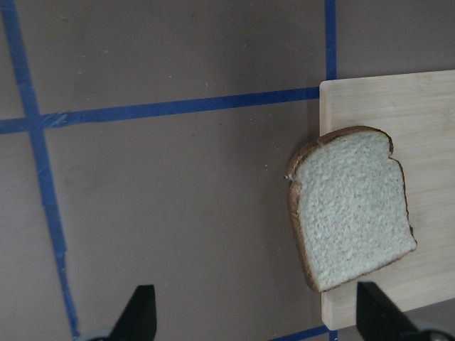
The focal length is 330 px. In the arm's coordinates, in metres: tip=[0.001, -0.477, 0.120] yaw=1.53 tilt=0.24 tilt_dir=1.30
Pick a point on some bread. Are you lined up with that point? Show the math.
Bread: pixel (346, 199)
Where the gripper would land: (208, 215)
Gap right in the image ≈ 0.116 m
Gap up in the image ≈ 0.010 m
Image right, in the arm's axes = (cos(yaw), sin(yaw)) = (cos(1.53), sin(1.53)) = (0.041, 0.999)
Image up, in the arm's axes = (-sin(yaw), cos(yaw)) = (-0.999, 0.041)
Move = gap right × image right + gap up × image up = 0.116 × (0.041, 0.999) + 0.010 × (-0.999, 0.041) = (-0.005, 0.116) m
Target = tip + move = (0.001, -0.477) + (-0.005, 0.116) = (-0.004, -0.361) m
Length of the move = √((-0.005)² + 0.116²) = 0.116 m
Lined up (within 0.02 m)? 0.116 ≥ 0.02, so no
